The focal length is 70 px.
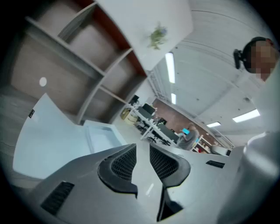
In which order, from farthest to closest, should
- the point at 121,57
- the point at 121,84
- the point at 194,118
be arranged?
the point at 194,118, the point at 121,84, the point at 121,57

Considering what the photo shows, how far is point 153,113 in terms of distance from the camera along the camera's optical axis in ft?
8.738

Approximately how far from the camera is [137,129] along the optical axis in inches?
128.57

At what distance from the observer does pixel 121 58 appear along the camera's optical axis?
0.295 metres

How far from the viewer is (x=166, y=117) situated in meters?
4.691

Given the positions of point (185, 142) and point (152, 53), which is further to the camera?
point (185, 142)

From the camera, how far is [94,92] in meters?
0.300

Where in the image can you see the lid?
(48,140)

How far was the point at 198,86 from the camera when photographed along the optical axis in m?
1.928

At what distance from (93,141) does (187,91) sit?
3.493 metres

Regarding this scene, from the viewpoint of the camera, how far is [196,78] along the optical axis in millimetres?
1745

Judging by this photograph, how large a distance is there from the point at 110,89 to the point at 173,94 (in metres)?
3.887

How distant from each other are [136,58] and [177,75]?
2.605 m

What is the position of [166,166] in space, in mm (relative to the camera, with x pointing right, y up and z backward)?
(29, -65, -62)

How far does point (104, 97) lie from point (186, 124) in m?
5.048

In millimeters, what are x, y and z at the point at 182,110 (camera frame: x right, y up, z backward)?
(2930, 104, -4246)

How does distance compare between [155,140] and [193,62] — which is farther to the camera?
[155,140]

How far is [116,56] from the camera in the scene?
34.2 centimetres
